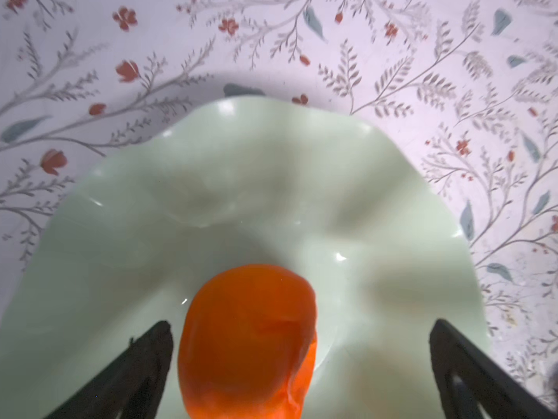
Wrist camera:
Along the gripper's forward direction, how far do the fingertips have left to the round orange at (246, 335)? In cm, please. Around 1.2 cm to go.
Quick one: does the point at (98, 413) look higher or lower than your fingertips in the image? In the image, the point at (98, 413) appears lower than the fingertips.
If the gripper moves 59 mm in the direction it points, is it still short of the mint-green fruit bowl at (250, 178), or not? yes
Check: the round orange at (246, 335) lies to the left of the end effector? yes
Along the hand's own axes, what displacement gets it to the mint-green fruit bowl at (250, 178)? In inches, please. The hand-frame displacement from the fingertips to the mint-green fruit bowl at (250, 178) is 1.1 in left, 0.8 in up and 3.1 in forward.
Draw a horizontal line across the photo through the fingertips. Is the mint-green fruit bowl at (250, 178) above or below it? The mint-green fruit bowl at (250, 178) appears above the fingertips in the photo.
